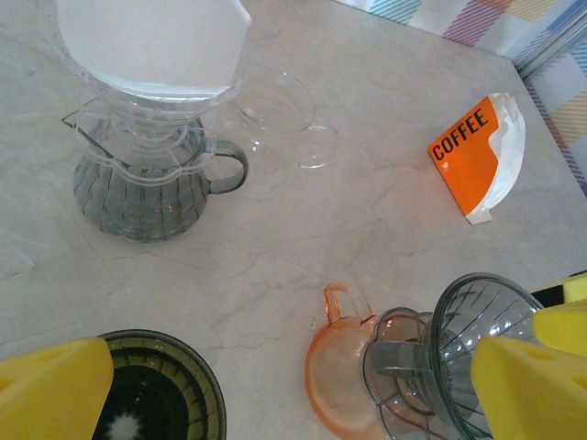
**Compute the depth of the dark green ribbed dripper at pixel x=157, y=395 in camera coordinates. Answer in cm.**
roughly 22.2 centimeters

**Compute the depth of pixel x=423, y=252 in camera coordinates. Answer in cm.**
roughly 43.2 centimeters

**Compute the depth of pixel x=532, y=153 in camera coordinates. Answer in cm.**
roughly 64.6 centimeters

**Compute the depth of pixel x=313, y=270 in camera coordinates. Answer in cm.**
roughly 36.4 centimeters

**Compute the depth of pixel x=116, y=234 in camera coordinates. Answer in cm.**
roughly 29.0 centimeters

**Compute the depth of pixel x=210, y=245 in camera coordinates. Answer in cm.**
roughly 33.4 centimeters

**Where along the depth axis is pixel x=68, y=400, counting from the camera? Answer in cm.**
roughly 7.7 centimeters

**What distance separates pixel x=381, y=32 from the camera? Answer in cm.**
roughly 63.2 centimeters

